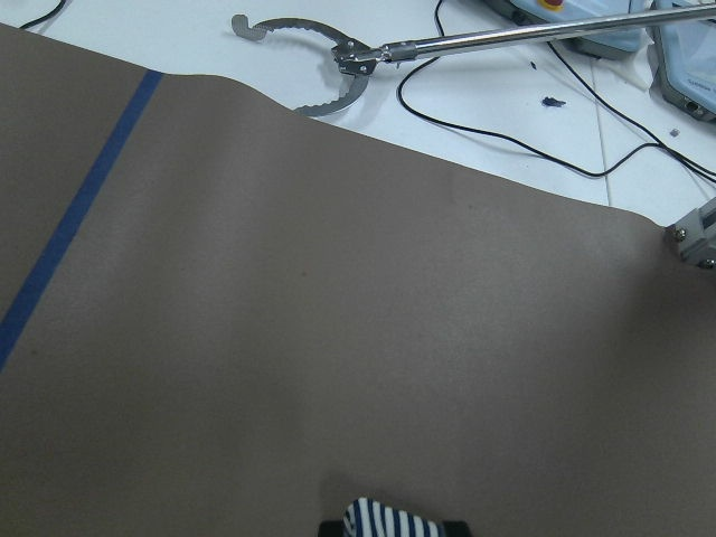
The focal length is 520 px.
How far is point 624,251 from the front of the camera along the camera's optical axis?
0.354 meters

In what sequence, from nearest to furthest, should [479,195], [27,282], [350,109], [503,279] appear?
[27,282]
[503,279]
[479,195]
[350,109]

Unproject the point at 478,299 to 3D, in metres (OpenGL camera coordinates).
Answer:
(0.070, -0.016, -0.306)

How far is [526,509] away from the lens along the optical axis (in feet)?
0.827

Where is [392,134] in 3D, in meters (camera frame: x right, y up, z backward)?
(0.033, 0.134, -0.508)

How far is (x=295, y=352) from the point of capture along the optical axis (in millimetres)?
262

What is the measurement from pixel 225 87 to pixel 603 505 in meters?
0.323

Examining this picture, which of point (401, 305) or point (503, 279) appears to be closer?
point (401, 305)

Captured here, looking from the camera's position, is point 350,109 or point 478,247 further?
point 350,109

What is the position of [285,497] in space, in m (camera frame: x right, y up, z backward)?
(-0.032, -0.099, -0.228)

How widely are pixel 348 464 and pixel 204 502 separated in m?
0.065

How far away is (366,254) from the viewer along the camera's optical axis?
0.302 metres

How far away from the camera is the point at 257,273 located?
0.278 meters

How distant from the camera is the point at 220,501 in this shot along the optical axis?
221mm

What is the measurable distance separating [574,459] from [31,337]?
27.1 cm

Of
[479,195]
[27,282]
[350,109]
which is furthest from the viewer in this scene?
[350,109]

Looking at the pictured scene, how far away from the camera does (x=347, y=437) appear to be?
248mm

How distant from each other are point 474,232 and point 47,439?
0.825 ft

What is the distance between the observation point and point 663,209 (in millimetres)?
553

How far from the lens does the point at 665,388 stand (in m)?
0.308

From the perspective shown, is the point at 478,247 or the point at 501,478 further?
the point at 478,247

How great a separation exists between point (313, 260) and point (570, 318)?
15.9cm

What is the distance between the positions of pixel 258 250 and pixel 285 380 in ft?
0.246
